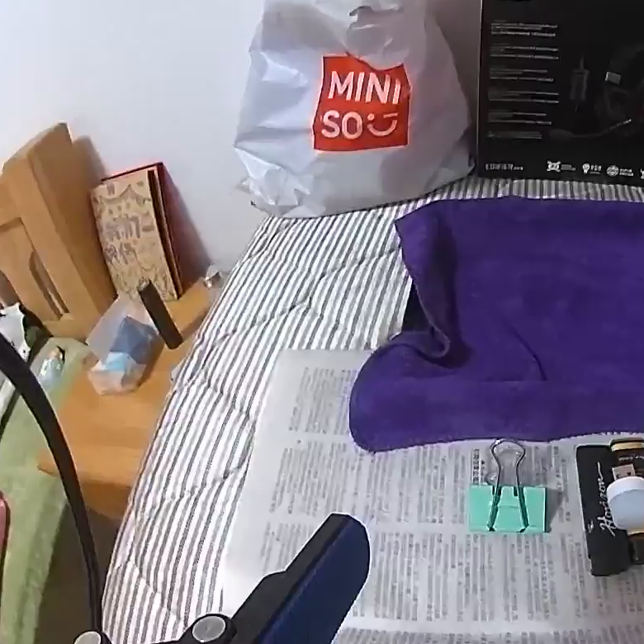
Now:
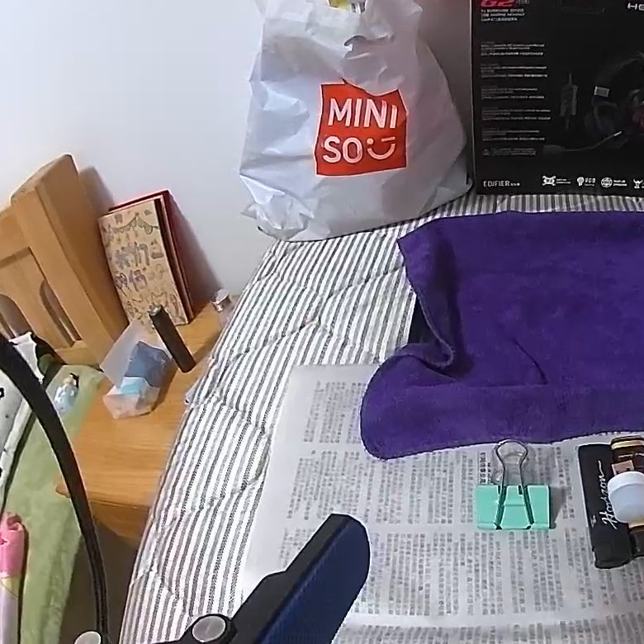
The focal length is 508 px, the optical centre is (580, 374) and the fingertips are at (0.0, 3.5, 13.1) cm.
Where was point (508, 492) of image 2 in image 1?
[502, 493]
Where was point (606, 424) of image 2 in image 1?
[607, 424]
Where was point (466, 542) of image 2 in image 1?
[457, 543]
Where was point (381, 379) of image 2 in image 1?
[373, 368]
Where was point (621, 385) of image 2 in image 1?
[624, 385]
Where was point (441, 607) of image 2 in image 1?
[429, 612]
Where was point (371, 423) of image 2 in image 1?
[362, 414]
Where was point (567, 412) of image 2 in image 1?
[567, 410]
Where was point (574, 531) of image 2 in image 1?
[570, 536]
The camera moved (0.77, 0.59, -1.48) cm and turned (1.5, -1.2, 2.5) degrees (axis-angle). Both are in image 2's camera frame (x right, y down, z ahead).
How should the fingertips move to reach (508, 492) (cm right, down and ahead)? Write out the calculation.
Same point in image 1: (502, 493)
Lens distortion: small
Without the rotation = (502, 493) rotated by (-1.5, 1.2, -2.5) degrees = (518, 510)
Shift in y = 510 - 492 = 18 px
Pixels from centre = 510 - 374 = 136 px
Depth = (focal length * move down - pixels from centre * move ahead) / shift = (508 * 0.59 - 136 * (-1.48)) / 18 = (299.72 - (-201.28)) / 18 = 501 / 18 = 27.8 cm
Right of the camera: about -4.1 cm
Down from the camera: about 6.6 cm
From the fingertips = (right, down, depth) - fingertips = (-4.1, 6.6, 27.8) - (0.0, 3.5, 13.1) = (-4.1, 3.1, 14.7) cm
Between the fingers? no
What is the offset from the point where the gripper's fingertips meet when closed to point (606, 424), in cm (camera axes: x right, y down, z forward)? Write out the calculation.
Same point in image 1: (607, 424)
Lens distortion: small
Without the rotation = (607, 424) rotated by (-1.5, 1.2, -2.5) degrees = (620, 436)
Shift in x = 620 - 606 = 14 px
Pixels from centre = 620 - 580 = 40 px
Depth = (focal length * move right - pixels from centre * move ahead) / shift = (508 * 0.77 - 40 * (-1.48)) / 14 = (391.16 - (-59.2)) / 14 = 450.36 / 14 = 32.2 cm
Right of the camera = (x - centre x) * depth / focal length = (606 - 580) * 32.2 / 508 = 1.6 cm
Down from the camera = (y - centre y) * depth / focal length = (424 - 374) * 32.2 / 508 = 3.2 cm
From the fingertips = (right, down, depth) - fingertips = (1.6, 3.2, 32.2) - (0.0, 3.5, 13.1) = (1.6, -0.3, 19.1) cm
Between the fingers? no
